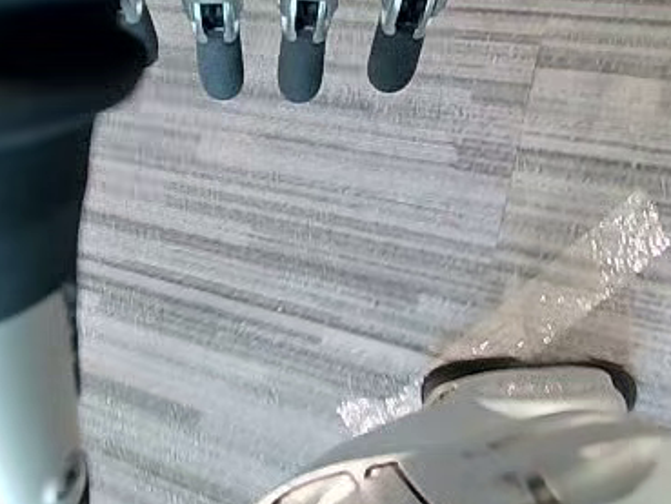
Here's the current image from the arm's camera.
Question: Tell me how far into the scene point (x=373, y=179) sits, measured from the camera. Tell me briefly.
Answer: The depth is 0.583 meters.

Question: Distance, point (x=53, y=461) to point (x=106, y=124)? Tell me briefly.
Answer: Around 0.648 meters.

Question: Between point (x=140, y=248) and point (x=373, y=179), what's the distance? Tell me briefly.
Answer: It comes to 0.290 meters.

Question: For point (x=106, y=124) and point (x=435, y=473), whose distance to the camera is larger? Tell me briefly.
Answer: Point (x=106, y=124) is farther.

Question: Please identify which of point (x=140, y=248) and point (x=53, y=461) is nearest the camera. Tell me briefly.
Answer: Point (x=53, y=461) is nearer.

